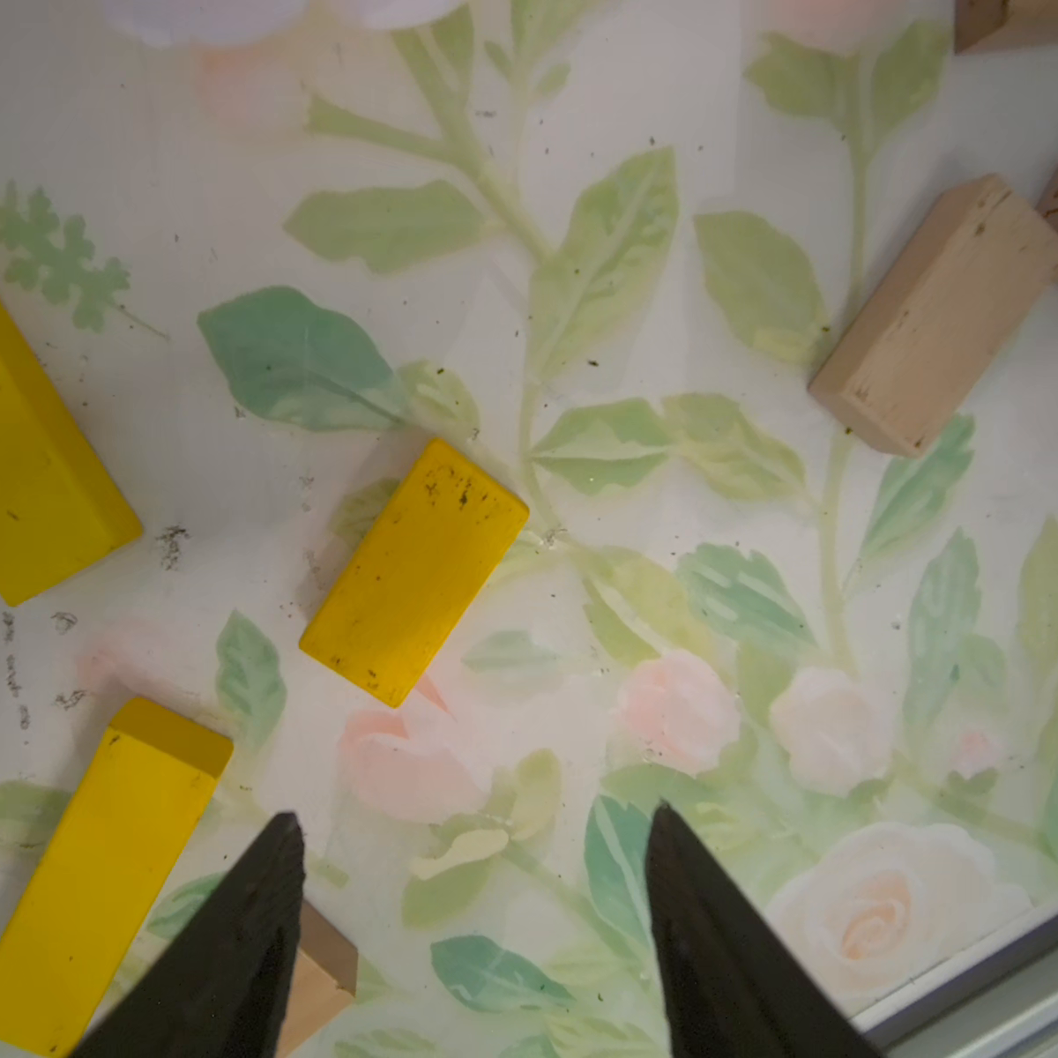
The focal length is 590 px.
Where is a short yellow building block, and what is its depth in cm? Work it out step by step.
Location: (432, 548)
Edges: (345, 676), (484, 473)
Span in the image = √((484 − 345)² + (676 − 473)²) = 246 px
Physical span ≈ 5.9 cm
Distance from the camera = focal length × physical span ÷ span in the image = 590 × 5.9 ÷ 246 = 14.2 cm
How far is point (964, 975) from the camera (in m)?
0.203
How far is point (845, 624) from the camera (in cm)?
17.4
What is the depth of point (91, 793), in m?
0.147
